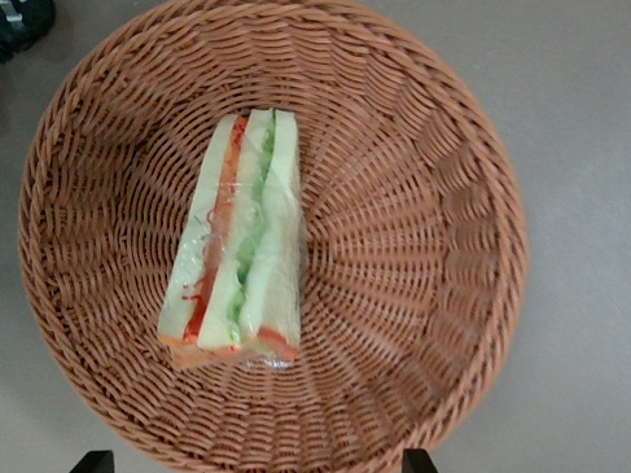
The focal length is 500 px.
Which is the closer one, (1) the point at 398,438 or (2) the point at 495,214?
(2) the point at 495,214

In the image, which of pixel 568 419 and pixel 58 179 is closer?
pixel 58 179

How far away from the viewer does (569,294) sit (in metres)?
0.310

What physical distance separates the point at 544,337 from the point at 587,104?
14.5 centimetres

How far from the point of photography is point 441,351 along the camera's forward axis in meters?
0.296

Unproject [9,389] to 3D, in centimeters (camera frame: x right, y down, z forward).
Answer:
(-23.9, 12.0, 39.1)

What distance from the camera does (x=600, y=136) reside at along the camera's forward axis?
0.961 feet

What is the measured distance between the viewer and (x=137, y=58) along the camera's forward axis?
0.914ft

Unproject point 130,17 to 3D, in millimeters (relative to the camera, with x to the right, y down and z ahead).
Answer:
(-118, -139, 326)

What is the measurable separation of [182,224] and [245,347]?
138 millimetres

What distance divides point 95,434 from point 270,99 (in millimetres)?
287

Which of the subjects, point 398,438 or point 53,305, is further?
point 53,305

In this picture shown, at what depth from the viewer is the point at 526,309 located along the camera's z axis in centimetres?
31.6

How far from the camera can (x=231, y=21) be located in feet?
0.882

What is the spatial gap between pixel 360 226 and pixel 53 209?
185 mm

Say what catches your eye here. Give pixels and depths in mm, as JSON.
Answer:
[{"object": "sandwich", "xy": [239, 249], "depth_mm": 232}]

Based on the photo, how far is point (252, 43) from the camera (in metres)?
0.282

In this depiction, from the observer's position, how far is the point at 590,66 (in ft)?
0.945
